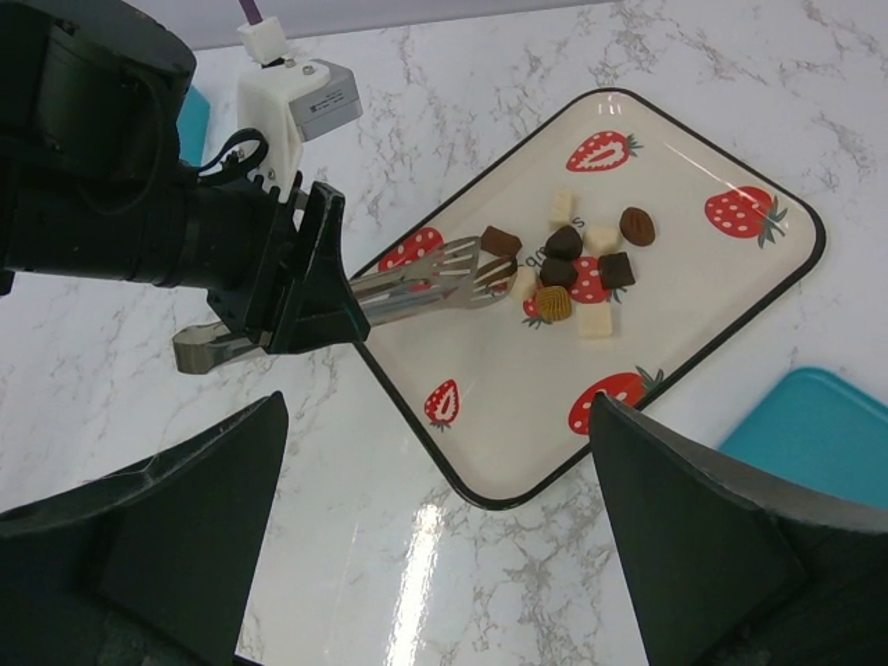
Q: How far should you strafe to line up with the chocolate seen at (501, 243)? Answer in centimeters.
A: right by 5.8cm
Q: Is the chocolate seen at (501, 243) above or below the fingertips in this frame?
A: above
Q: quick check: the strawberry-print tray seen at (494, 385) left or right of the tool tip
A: right
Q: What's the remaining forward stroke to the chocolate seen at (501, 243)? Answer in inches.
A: 11.8in
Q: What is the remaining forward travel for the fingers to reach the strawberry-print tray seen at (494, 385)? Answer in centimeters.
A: 18.1cm
